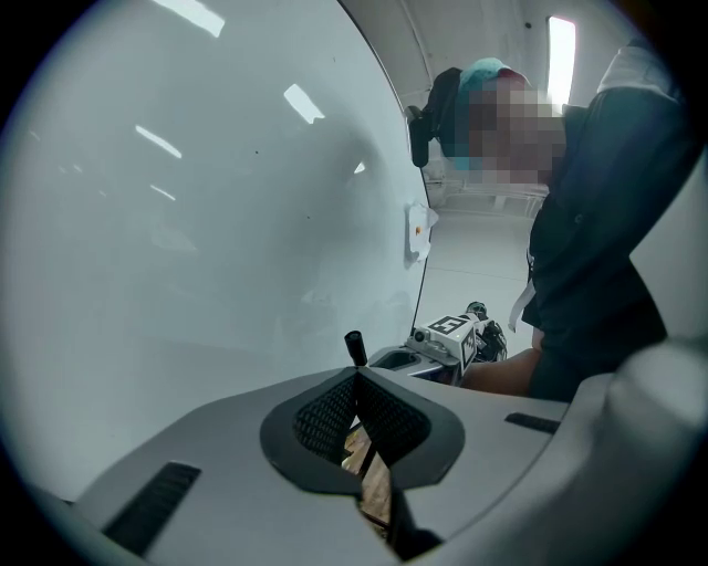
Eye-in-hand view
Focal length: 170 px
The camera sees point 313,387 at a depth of 3.1 in.
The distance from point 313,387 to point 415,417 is 2.0 in.
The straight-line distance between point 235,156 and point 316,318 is 8.4 in.
